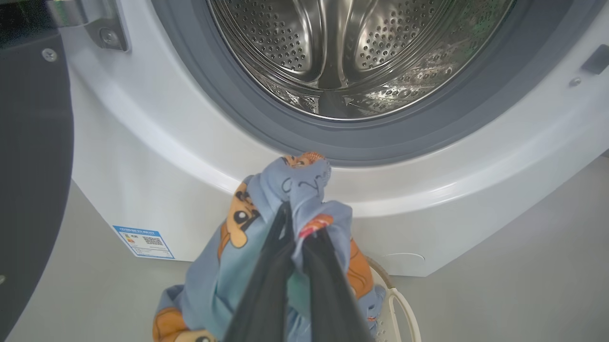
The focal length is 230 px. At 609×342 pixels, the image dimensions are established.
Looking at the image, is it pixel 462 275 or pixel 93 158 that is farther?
pixel 462 275

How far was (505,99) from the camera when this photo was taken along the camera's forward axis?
0.202 metres

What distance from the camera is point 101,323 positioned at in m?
0.347

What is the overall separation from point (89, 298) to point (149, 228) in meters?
0.192

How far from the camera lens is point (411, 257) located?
417 mm

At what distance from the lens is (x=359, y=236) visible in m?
0.355

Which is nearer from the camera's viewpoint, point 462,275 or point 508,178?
point 508,178

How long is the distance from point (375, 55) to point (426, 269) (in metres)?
0.444

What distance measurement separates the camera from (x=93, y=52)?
15.7 cm

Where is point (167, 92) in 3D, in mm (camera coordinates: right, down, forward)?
(-110, -57, 187)

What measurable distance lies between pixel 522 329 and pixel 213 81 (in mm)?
708

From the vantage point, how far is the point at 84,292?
0.370m

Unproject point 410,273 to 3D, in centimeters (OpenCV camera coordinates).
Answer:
(22.1, 22.9, 48.0)

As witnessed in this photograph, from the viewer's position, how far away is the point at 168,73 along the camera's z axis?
0.174m

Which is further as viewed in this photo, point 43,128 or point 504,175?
point 504,175

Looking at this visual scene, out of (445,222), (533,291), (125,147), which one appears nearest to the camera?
(125,147)

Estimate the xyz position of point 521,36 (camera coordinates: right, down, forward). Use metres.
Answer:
(0.183, -0.107, 0.187)

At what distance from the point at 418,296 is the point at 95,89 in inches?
23.12

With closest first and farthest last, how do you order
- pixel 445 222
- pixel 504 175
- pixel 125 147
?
pixel 125 147 < pixel 504 175 < pixel 445 222

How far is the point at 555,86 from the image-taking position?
0.194 m

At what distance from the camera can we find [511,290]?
1.644ft

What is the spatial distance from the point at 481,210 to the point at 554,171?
0.294 feet

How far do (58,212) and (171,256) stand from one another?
11.08 inches
